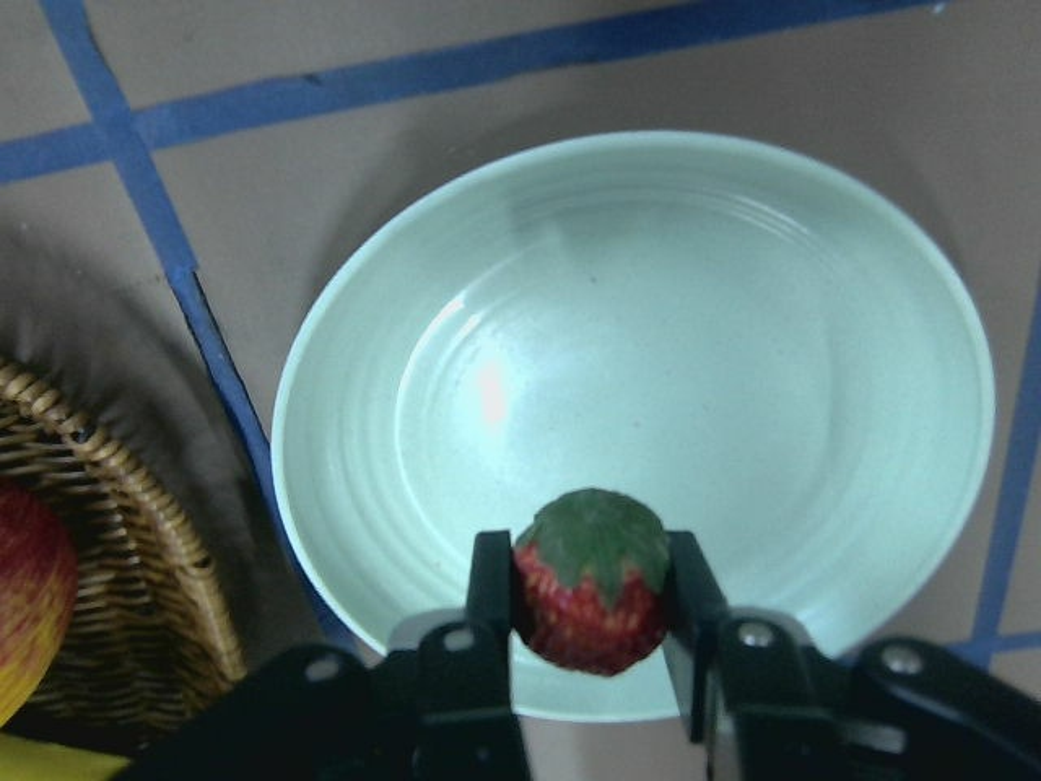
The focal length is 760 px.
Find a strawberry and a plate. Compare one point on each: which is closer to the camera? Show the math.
Strawberry: at (591, 557), depth ≈ 13.3 cm
Plate: at (692, 324), depth ≈ 20.5 cm
Compare the depths: 13.3 < 20.5
Closer to the camera: strawberry
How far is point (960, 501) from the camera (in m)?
0.217
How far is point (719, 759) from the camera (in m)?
0.094
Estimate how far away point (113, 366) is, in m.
0.215
